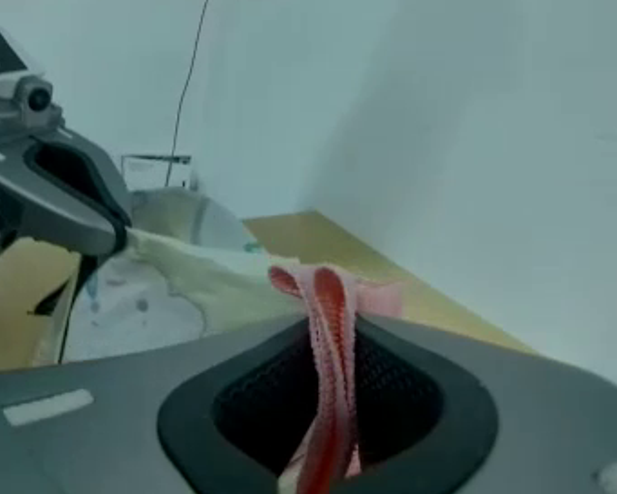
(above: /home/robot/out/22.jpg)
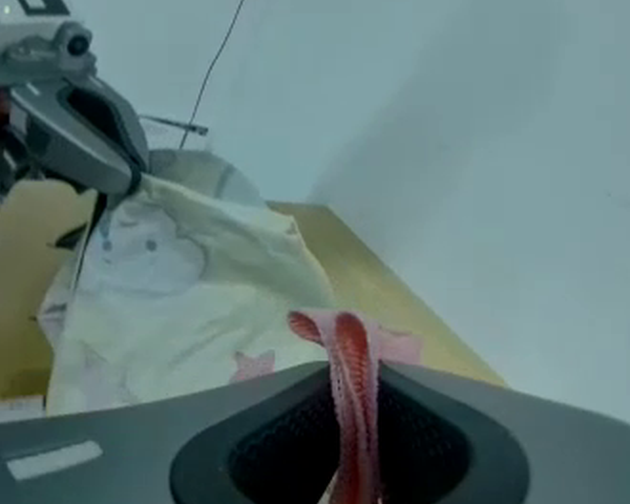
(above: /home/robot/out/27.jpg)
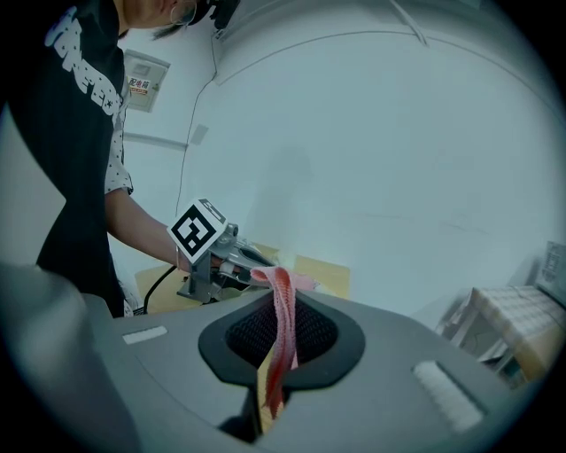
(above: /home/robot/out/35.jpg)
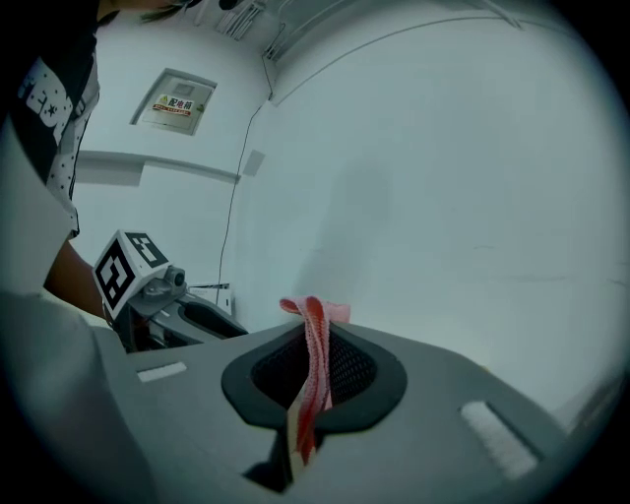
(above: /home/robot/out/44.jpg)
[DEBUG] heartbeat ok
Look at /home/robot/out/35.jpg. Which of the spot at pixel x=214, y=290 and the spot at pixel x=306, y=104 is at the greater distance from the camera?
spot at pixel x=306, y=104
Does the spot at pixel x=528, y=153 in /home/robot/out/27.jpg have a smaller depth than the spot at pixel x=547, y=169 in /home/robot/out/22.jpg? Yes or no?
No.
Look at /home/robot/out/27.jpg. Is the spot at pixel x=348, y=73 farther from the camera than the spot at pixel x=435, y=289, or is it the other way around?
spot at pixel x=348, y=73
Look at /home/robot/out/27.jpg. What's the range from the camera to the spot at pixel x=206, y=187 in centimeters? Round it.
25
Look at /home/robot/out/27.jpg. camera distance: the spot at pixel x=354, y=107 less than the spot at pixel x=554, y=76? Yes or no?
No.
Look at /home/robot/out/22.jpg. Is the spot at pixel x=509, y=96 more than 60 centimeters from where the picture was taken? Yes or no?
No.
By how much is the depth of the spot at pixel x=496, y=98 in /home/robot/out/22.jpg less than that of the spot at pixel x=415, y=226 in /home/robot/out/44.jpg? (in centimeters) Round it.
6
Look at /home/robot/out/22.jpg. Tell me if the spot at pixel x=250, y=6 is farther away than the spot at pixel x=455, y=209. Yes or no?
Yes.
